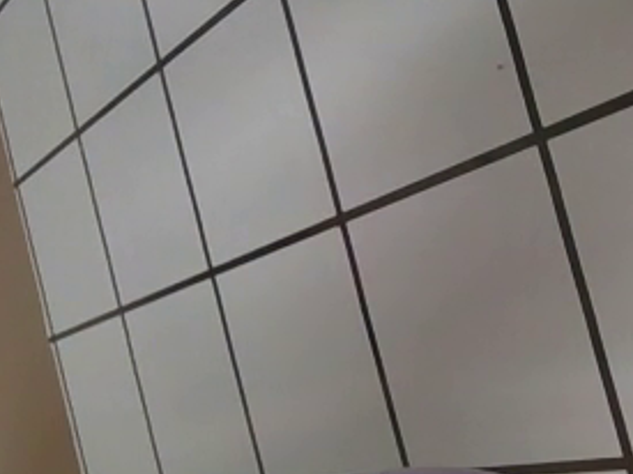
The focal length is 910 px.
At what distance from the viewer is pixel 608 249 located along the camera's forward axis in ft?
0.832

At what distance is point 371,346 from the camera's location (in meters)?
0.343

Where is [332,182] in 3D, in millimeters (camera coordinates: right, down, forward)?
(7, -20, 349)

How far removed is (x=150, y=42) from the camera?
44.1cm

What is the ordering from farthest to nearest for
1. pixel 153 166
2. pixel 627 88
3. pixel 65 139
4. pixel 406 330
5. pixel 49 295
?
pixel 49 295, pixel 65 139, pixel 153 166, pixel 406 330, pixel 627 88

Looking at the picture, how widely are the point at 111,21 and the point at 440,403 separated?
26.8 centimetres

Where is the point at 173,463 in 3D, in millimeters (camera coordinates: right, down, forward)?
(-73, 118, 482)

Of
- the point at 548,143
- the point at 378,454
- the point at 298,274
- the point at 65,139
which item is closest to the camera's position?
the point at 548,143

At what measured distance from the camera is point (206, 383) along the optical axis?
444 mm

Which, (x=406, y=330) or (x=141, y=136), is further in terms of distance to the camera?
(x=141, y=136)

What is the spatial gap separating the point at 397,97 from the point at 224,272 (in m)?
0.140

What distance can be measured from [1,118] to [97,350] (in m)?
0.171

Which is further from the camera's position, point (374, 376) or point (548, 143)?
point (374, 376)

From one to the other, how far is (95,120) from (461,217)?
267 millimetres

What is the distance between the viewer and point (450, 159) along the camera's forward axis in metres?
0.299

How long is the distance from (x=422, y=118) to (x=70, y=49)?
27.0cm

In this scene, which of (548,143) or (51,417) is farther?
(51,417)

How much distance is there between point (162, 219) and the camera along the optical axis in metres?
0.455

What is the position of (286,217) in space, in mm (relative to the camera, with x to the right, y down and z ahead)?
(-11, -8, 374)

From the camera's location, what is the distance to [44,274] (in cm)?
58.1

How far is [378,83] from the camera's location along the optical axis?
321 mm

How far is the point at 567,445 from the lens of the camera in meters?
0.275

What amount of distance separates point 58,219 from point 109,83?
0.109 metres
